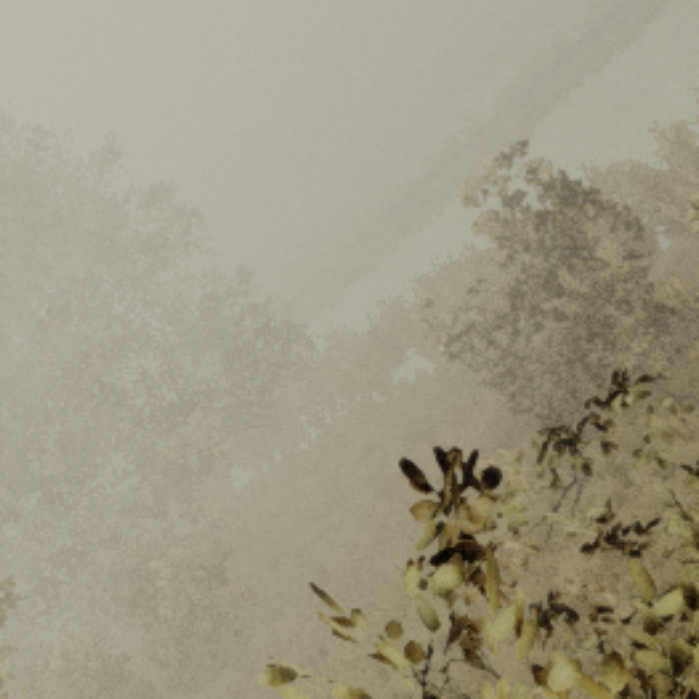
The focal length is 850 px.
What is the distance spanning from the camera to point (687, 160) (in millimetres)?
17779

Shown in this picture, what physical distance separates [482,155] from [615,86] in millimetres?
7890

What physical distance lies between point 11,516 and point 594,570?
13.7 metres

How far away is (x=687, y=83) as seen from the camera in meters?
28.4

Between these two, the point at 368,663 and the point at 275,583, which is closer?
the point at 368,663

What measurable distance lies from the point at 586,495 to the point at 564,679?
12.1 metres

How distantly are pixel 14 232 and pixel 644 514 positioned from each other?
15.4 metres

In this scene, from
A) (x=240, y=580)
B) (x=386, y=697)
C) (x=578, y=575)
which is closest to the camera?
(x=578, y=575)

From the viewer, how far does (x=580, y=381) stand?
47.3 ft

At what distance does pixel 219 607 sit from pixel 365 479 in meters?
4.30

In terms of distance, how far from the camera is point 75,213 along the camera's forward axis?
2473 cm

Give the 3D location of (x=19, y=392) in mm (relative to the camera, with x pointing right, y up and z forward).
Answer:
(-8771, -998, 22492)

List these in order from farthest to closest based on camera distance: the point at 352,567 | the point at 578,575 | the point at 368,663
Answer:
the point at 352,567, the point at 368,663, the point at 578,575

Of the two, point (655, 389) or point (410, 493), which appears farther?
point (410, 493)

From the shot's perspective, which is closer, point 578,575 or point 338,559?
point 578,575

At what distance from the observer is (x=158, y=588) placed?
18.8m

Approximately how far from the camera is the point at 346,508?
65.8ft

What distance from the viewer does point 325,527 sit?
20.3m

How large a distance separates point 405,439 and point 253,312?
21.8ft
